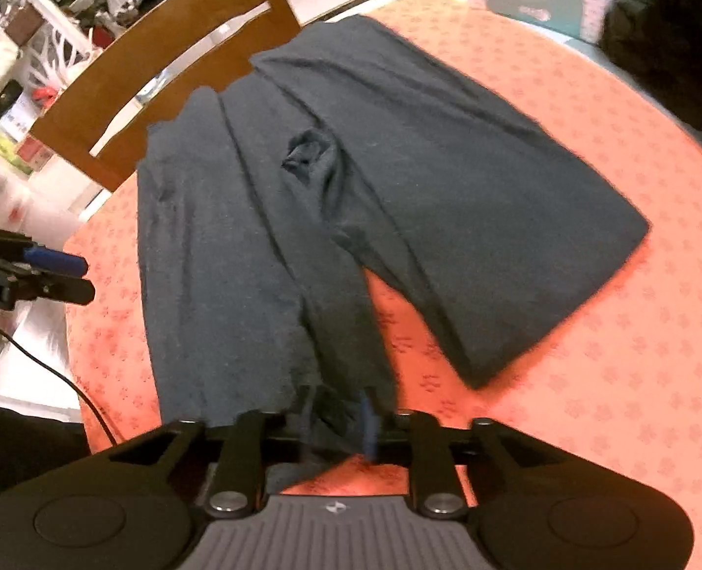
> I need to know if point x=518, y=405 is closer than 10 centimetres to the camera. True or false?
False.
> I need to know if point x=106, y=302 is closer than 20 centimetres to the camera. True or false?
False.
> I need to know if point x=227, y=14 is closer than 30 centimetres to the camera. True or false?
False.
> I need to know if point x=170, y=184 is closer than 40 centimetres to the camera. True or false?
True.
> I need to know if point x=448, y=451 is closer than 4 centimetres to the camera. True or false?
False.
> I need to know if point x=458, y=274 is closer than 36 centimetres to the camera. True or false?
True.
